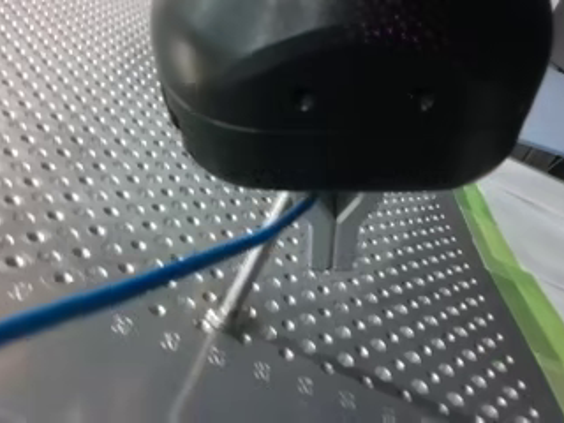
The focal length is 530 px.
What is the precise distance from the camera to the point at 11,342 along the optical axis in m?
0.185

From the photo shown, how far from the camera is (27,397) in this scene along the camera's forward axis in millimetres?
170

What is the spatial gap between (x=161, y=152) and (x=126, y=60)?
0.537 feet

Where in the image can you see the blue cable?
[89, 305]

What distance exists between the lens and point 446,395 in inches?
10.16

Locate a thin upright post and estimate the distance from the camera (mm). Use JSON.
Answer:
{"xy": [245, 274], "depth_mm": 226}

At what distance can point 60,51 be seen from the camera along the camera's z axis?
16.94 inches

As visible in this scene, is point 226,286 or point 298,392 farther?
point 226,286

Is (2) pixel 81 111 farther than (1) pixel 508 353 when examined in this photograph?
Yes

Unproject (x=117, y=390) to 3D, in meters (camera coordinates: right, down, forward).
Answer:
(-0.057, 0.062, 0.186)

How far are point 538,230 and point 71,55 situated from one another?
1.620 feet

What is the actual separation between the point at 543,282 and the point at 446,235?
90 millimetres

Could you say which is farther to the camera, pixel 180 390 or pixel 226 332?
pixel 226 332

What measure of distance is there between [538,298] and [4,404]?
1.206ft

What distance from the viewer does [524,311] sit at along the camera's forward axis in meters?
0.374

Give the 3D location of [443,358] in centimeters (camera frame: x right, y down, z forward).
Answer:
(8.6, 7.9, 28.3)

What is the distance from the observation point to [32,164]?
0.281 m

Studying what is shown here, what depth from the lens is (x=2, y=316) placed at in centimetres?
19.3

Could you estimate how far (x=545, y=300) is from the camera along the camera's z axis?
0.406 m
